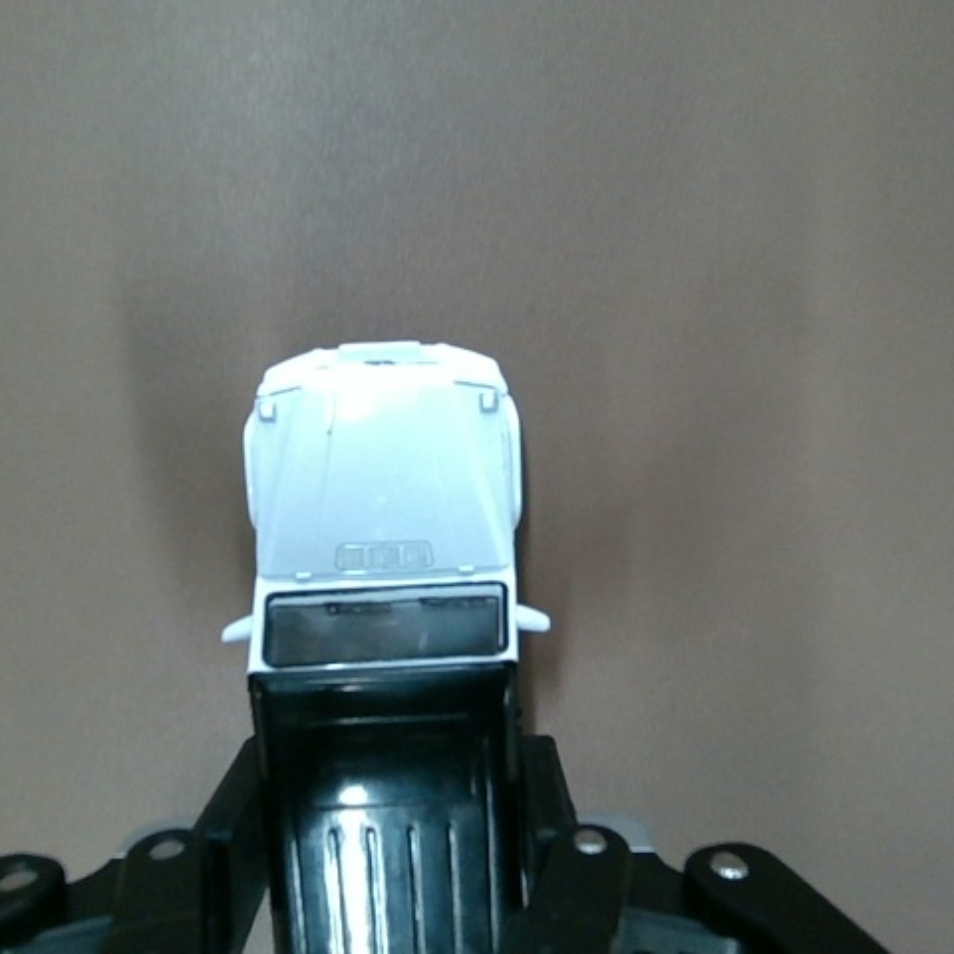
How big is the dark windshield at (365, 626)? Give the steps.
Real size ≈ 3.9 cm
Edge pixels: (265, 632), (501, 618)
Size in pixels = √((501 − 265)² + (632 − 618)²) = 236 px
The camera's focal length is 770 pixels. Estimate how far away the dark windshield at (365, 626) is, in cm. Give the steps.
Depth = focal length × real size ÷ size in pixels = 770 × 3.9 ÷ 236 = 12.7 cm
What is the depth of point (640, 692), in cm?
17.7
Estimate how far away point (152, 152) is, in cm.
15.4
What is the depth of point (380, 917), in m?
0.124
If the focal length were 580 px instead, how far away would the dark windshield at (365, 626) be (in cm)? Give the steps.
Depth = focal length × real size ÷ size in pixels = 580 × 3.9 ÷ 236 = 9.6 cm
